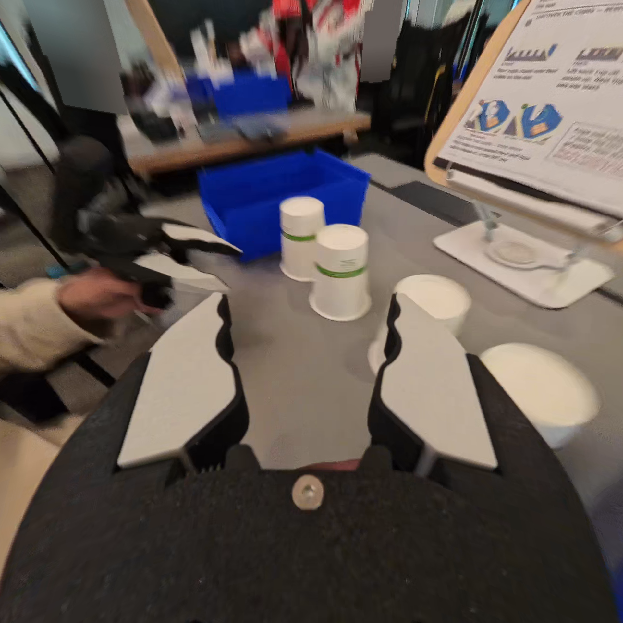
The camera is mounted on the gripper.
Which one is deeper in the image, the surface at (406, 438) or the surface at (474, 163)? The more distant is the surface at (474, 163).
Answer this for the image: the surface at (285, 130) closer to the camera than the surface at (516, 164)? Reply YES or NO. NO.
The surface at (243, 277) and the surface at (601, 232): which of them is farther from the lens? The surface at (243, 277) is farther.
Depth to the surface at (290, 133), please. That's 0.774 metres.
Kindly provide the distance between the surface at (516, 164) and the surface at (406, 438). Roughly 0.419 metres.
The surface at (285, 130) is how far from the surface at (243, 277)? It's about 0.502 metres.
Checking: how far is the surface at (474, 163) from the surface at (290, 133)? ~0.589 metres
